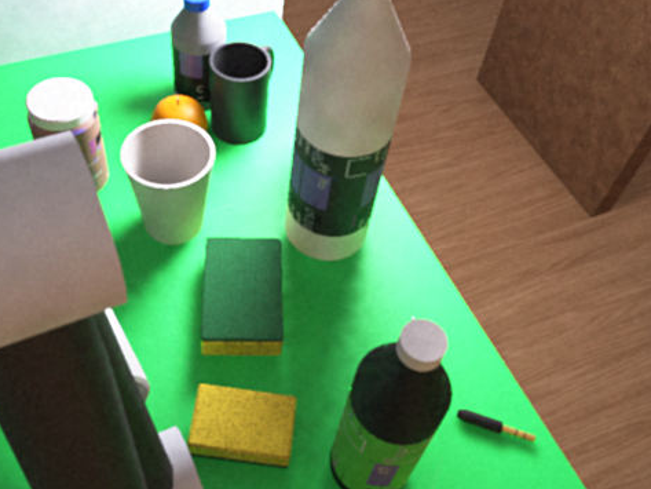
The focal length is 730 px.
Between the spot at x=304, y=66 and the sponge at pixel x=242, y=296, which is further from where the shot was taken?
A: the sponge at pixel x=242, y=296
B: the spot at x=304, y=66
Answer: A
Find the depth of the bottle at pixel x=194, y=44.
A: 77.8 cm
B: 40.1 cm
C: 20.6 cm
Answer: A
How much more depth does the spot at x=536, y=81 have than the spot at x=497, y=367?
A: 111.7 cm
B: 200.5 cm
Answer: A
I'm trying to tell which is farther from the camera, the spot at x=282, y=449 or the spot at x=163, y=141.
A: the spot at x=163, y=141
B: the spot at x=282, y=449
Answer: A
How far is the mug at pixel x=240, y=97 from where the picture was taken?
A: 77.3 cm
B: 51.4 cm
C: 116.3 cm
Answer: A
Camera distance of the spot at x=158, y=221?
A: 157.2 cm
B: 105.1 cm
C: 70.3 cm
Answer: C
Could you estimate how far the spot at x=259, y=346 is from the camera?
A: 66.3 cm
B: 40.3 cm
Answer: A
